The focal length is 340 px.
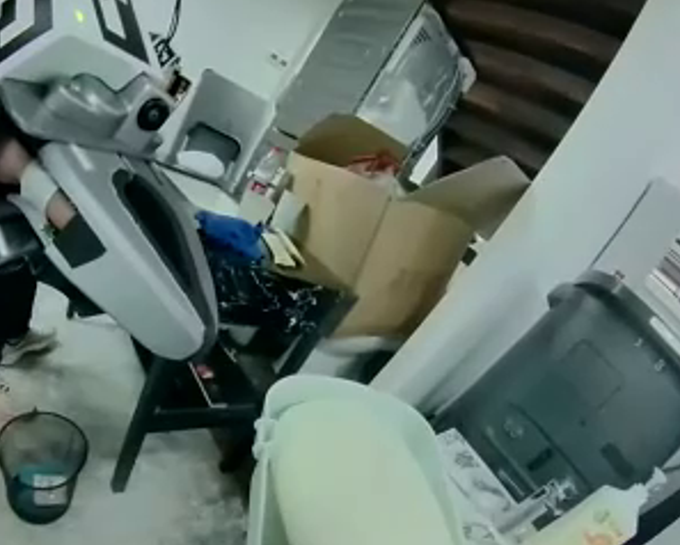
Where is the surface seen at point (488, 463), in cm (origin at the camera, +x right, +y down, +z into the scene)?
(46.4, 52.7, 90.7)

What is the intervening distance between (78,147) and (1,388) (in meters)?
1.338

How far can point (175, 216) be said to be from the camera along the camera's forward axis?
16.8 centimetres

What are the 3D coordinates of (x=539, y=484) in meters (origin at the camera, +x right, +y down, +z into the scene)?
(0.594, 0.544, 0.822)

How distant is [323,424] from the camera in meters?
0.128

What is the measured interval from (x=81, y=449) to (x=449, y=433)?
2.943 feet

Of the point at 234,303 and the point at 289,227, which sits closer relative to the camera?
the point at 234,303

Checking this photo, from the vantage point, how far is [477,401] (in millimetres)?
1017

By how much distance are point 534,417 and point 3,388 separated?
1744 mm

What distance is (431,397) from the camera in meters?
1.384

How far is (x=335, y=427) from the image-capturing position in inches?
5.05

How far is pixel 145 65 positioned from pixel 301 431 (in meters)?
0.196

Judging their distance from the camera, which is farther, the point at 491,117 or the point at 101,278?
the point at 491,117

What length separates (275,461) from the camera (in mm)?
111

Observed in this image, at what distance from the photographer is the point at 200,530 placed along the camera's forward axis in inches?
33.23

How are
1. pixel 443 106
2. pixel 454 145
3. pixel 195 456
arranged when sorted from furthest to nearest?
pixel 454 145
pixel 443 106
pixel 195 456

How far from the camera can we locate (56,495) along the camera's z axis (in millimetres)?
595

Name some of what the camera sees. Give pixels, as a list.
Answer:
- dustpan (351, 486)
